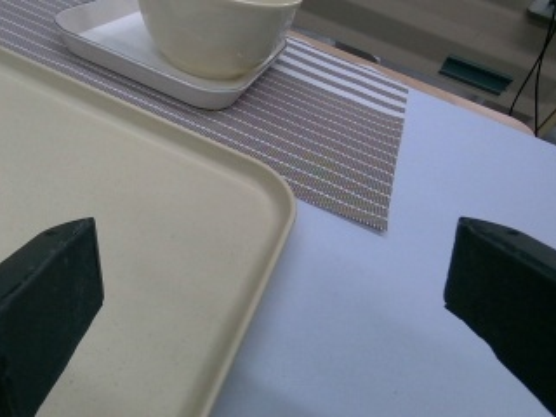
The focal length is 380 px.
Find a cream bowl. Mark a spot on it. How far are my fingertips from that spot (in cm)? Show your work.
Where the fingertips would meet: pixel (270, 230), depth ≈ 11.2 cm
Cream bowl: pixel (218, 37), depth ≈ 24.1 cm
Forward = object depth - fingertip depth = 24.1 - 11.2 = 12.9 cm
Right of the fingertips ≈ -2.3 cm
Down from the fingertips ≈ -11.6 cm
Total distance = √(forward² + right² + down²) = √(12.9² + (-2.3)² + (-11.6)²) = 17.5 cm
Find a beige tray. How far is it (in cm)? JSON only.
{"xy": [13, 153], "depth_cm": 18.5}
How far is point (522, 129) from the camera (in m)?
0.418
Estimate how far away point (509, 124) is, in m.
0.421
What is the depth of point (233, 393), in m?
0.132
